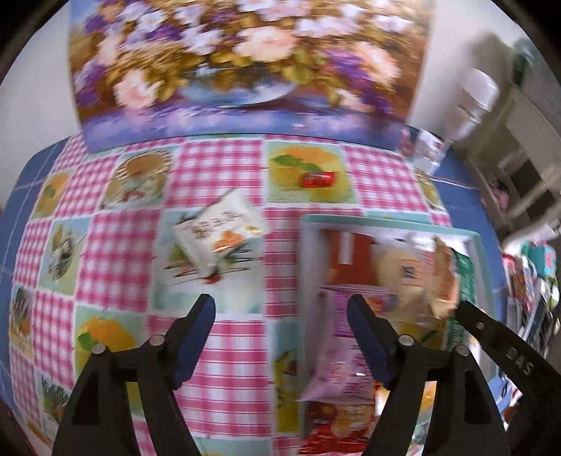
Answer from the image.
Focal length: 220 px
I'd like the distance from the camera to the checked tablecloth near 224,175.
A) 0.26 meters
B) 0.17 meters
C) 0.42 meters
A

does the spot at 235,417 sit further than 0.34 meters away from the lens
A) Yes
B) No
B

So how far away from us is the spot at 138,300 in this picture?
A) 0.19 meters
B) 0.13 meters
A

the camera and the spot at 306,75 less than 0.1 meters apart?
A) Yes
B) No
B

